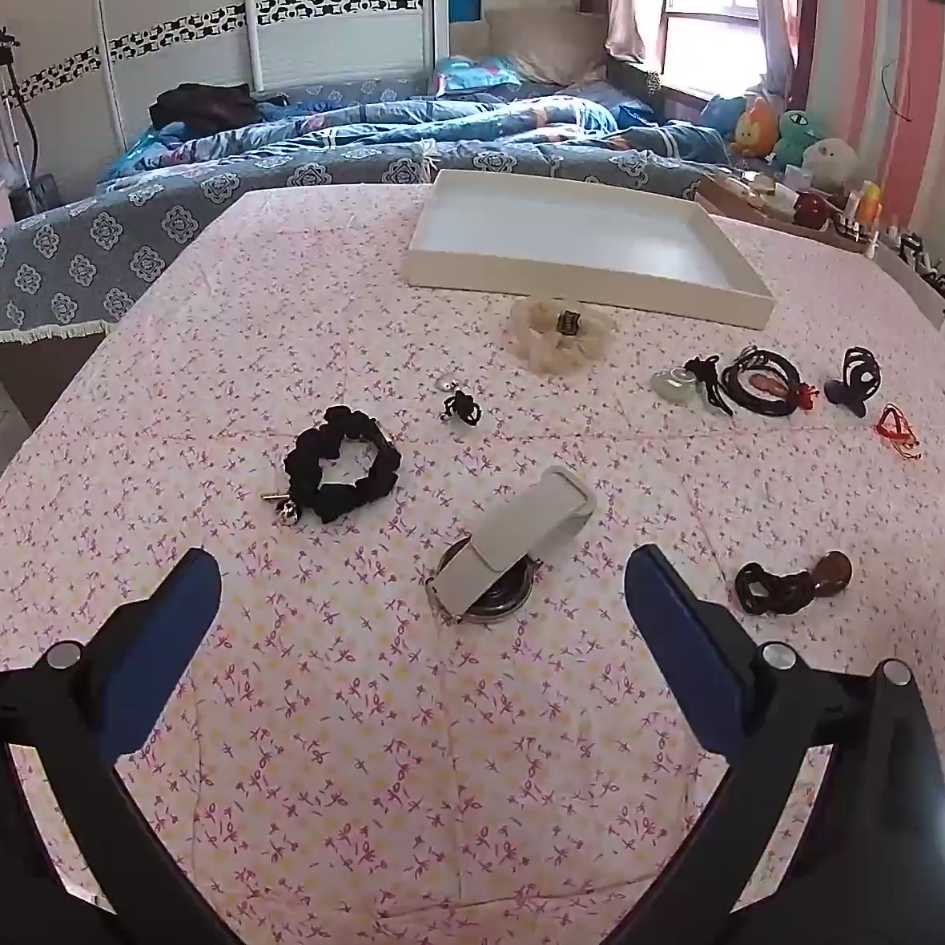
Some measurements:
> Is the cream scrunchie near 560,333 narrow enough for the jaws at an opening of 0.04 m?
no
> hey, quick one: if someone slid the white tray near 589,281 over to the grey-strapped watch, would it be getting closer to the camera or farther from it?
closer
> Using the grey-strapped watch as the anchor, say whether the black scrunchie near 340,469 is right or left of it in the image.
left
